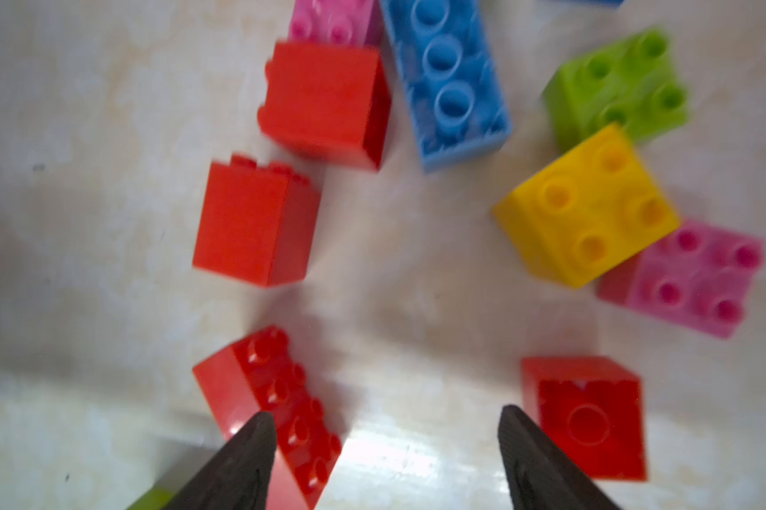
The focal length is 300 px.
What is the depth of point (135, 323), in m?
0.155
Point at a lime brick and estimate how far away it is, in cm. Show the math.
Pixel: (622, 86)
Opposite edges: (599, 49), (628, 135)
Apparent size = sqrt((628 - 599)**2 + (135 - 49)**2) = 91 px
Actual size ~ 2.8 cm
Depth = focal length * actual size / apparent size = 300 * 2.8 / 91 = 9.2 cm
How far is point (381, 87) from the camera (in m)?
0.111
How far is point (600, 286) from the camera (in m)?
0.117
